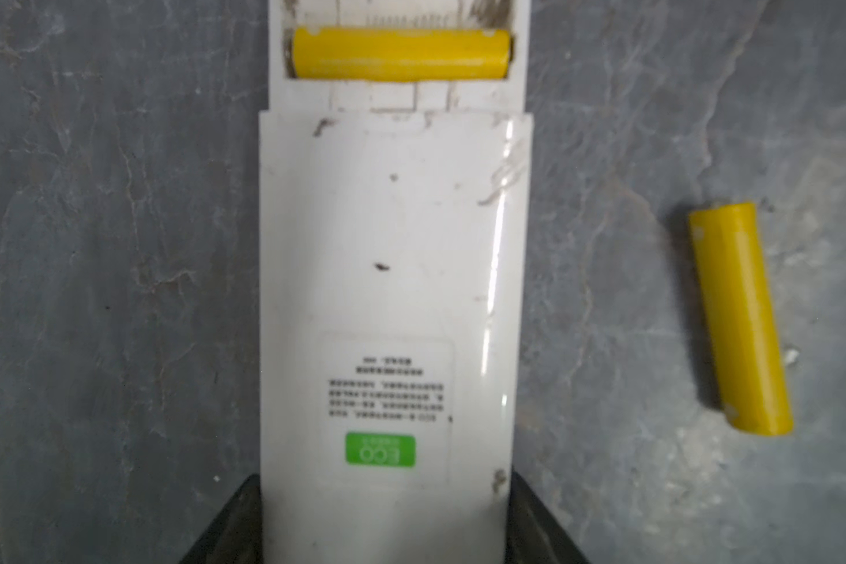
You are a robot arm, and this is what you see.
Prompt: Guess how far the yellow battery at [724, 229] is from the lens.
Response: 0.075m

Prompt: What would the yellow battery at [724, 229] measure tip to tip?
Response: 0.043m

